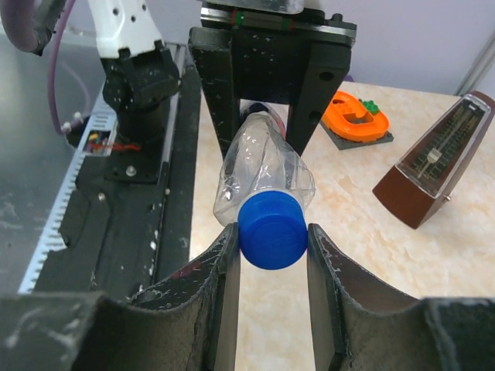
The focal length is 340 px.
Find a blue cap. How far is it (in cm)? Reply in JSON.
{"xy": [270, 218], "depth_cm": 13.4}
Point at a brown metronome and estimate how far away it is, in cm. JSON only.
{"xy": [414, 188], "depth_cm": 49.1}
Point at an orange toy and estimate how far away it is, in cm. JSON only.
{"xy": [354, 119], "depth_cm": 64.7}
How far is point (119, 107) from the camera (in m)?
0.435
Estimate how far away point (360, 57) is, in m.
0.807
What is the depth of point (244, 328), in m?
0.369
